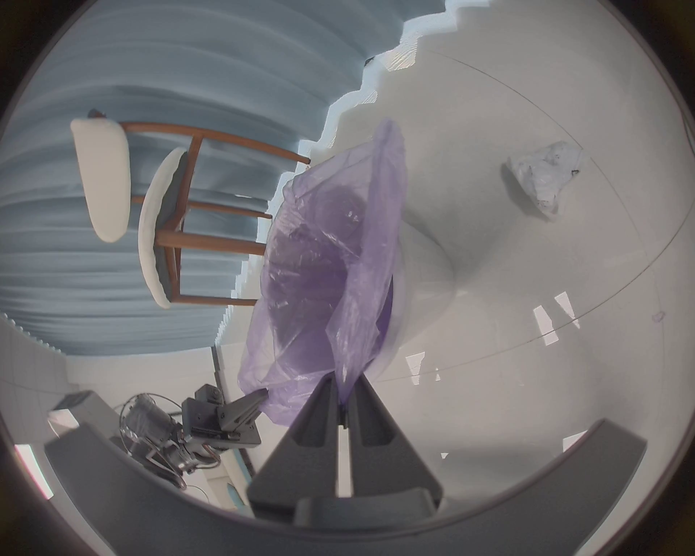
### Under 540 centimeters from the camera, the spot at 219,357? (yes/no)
yes

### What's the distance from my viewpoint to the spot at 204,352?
276.4 centimeters

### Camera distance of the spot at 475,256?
27.1 centimeters

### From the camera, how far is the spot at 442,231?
30.9 centimeters

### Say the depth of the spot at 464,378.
27.6 centimeters

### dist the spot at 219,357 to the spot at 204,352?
37.9 centimeters

